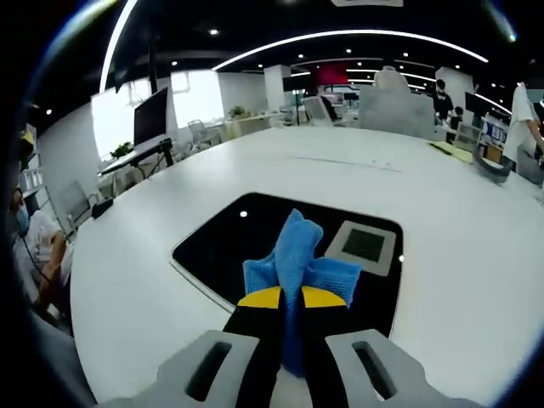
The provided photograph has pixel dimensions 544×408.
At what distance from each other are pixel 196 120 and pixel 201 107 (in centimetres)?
111.5

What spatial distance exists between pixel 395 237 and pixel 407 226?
3.7 cm

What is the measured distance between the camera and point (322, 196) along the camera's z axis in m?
0.258

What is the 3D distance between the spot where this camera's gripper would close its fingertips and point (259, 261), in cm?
3.4

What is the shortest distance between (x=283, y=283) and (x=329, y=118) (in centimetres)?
206.4

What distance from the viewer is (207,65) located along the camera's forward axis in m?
3.585

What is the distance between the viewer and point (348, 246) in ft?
0.536

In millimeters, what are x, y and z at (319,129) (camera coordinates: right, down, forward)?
(182, -407, 846)

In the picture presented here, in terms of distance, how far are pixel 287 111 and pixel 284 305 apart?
440.2cm

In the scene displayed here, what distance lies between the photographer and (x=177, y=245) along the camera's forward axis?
0.618ft

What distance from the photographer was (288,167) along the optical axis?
1.234 ft

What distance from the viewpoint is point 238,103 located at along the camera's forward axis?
4.978 meters

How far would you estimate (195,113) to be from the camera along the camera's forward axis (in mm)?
4035

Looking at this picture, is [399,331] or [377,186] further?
[377,186]

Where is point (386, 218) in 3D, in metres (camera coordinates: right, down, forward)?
(0.122, 0.012, 0.189)

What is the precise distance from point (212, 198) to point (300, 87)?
374.8 cm

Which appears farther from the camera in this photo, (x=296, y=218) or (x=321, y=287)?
(x=296, y=218)

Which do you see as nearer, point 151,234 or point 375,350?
point 375,350

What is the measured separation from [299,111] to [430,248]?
14.475ft

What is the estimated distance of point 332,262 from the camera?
11.9 cm

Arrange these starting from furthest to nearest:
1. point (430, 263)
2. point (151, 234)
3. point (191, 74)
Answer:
1. point (191, 74)
2. point (151, 234)
3. point (430, 263)

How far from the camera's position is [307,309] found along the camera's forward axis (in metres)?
0.076

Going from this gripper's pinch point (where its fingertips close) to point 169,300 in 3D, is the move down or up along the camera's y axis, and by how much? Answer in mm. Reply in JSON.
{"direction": "down", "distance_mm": 32}

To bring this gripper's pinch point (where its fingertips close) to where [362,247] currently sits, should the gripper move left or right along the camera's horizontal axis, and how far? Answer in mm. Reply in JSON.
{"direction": "right", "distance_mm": 64}

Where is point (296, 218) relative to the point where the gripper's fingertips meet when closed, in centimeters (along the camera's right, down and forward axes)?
(-0.1, -4.8, 2.0)

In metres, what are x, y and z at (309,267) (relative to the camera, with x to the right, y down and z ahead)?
(0.018, 0.040, 0.118)

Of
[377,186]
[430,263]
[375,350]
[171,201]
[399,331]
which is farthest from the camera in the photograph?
[171,201]
